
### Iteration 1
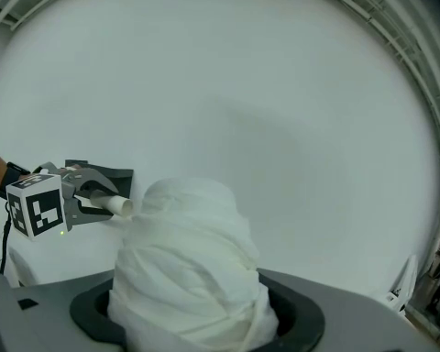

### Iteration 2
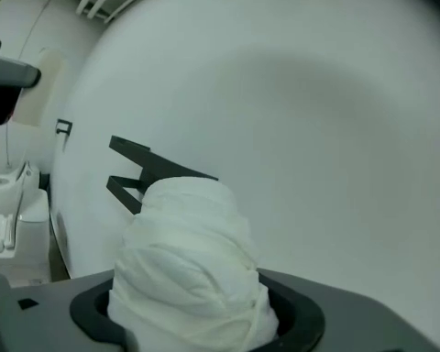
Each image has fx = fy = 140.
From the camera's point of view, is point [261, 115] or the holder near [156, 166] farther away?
point [261, 115]

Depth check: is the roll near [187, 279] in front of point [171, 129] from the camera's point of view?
yep

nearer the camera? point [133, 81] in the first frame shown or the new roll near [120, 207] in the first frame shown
the new roll near [120, 207] in the first frame shown

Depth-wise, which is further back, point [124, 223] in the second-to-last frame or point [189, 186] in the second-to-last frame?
point [124, 223] in the second-to-last frame

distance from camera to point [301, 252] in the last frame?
about 6.1 inches

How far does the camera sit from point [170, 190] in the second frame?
about 3.4 inches

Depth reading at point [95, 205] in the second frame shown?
about 13.9 inches

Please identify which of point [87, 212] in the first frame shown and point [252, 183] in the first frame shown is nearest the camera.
point [87, 212] in the first frame shown

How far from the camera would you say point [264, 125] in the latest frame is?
about 7.7 inches

